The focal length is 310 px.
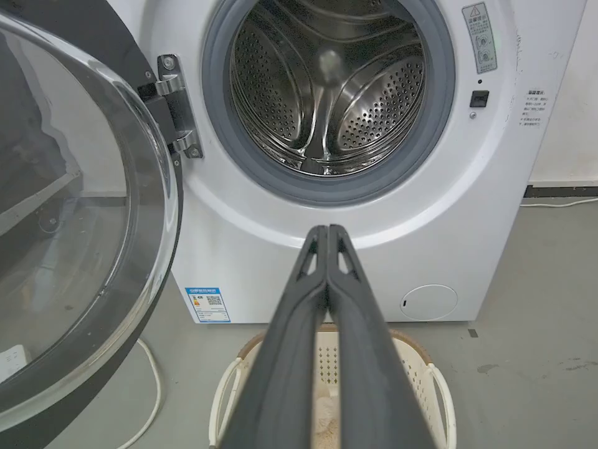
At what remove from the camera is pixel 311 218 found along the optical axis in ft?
1.694

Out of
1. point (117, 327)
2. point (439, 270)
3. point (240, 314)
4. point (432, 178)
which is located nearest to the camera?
point (117, 327)

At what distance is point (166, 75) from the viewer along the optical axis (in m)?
0.410

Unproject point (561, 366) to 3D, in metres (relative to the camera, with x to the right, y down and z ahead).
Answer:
(0.512, 0.282, 0.529)

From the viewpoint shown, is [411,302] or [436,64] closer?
[436,64]

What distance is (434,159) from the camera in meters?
0.434

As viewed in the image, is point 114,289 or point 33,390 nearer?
point 33,390

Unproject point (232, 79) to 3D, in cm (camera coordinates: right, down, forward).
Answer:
(-9.3, -20.0, 42.5)

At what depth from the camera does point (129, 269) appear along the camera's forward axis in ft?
1.115

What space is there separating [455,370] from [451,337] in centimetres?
7.6

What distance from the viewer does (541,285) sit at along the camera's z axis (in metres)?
0.691

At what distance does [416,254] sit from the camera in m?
0.516

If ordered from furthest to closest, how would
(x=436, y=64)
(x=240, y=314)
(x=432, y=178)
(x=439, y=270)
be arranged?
(x=240, y=314) > (x=439, y=270) > (x=432, y=178) > (x=436, y=64)

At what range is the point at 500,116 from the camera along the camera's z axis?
1.236 ft

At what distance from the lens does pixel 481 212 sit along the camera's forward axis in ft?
1.488

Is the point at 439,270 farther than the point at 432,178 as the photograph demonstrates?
Yes

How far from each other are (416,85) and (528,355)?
0.572m

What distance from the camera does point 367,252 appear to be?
20.64 inches

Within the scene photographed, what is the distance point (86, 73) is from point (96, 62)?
0.039 feet

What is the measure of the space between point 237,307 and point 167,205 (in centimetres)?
37.4

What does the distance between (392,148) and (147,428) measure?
0.628 m

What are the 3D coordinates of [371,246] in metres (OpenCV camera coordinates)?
(0.124, 0.038, 0.515)

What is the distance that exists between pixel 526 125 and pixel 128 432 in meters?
0.799
